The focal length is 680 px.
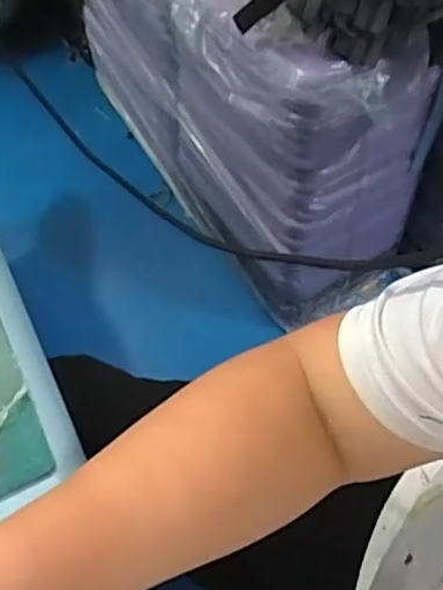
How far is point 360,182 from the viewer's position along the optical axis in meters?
1.027

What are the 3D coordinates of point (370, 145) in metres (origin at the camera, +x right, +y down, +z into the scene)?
(0.210, -0.212, 0.971)

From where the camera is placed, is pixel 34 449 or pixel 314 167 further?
pixel 314 167

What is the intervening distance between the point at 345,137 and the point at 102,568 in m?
0.732

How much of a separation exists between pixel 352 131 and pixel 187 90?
32.3 centimetres

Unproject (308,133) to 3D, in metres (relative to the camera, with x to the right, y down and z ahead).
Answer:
(0.117, -0.219, 0.922)

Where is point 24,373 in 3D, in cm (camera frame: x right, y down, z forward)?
(-12.1, 4.8, 41.5)

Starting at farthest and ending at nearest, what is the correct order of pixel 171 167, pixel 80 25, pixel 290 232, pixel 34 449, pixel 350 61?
pixel 80 25 > pixel 171 167 > pixel 290 232 > pixel 350 61 > pixel 34 449

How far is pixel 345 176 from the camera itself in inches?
39.21

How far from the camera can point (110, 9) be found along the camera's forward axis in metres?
1.252

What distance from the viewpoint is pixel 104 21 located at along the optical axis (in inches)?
51.21

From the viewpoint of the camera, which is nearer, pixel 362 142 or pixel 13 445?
pixel 13 445

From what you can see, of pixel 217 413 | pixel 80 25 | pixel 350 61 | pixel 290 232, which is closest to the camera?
pixel 217 413

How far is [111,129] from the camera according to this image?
56.77 inches

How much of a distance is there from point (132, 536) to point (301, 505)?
99 millimetres

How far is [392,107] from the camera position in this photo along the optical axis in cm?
91.9

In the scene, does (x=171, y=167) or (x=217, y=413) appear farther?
(x=171, y=167)

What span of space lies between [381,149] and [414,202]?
0.583ft

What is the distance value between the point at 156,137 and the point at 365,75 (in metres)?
0.533

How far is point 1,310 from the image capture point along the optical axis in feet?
1.446

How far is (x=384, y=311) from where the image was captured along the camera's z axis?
1.103ft

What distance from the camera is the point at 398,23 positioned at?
0.880m

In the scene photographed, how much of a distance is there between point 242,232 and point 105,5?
51.1 cm
